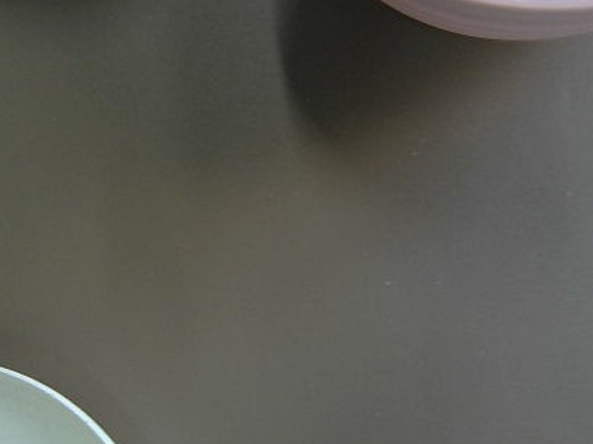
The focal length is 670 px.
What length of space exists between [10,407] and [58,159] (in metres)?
0.11

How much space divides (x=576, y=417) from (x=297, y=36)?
0.649 feet

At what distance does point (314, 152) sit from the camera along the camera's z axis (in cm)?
29.4

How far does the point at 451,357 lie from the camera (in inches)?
10.88

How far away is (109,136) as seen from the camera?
0.31 m

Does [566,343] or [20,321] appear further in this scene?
[20,321]

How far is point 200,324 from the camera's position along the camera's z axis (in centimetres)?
29.0

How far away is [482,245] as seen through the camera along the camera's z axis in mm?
281

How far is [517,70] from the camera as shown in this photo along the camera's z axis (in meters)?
0.29

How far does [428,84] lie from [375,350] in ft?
0.38

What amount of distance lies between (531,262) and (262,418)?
5.09 inches

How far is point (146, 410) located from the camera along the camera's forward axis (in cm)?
28.8

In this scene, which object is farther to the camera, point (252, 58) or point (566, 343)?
point (252, 58)

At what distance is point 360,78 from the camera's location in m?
0.30

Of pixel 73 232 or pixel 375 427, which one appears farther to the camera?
pixel 73 232

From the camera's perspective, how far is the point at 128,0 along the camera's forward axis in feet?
1.03

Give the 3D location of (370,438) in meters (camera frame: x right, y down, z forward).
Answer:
(0.031, 0.090, 0.275)

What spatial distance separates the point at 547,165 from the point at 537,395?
0.308 feet

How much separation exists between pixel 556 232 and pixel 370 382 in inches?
3.85

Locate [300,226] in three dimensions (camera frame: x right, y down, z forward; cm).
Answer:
(0.2, 0.2, 29.1)

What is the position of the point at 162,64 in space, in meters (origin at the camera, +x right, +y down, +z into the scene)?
(-0.062, -0.073, 0.308)
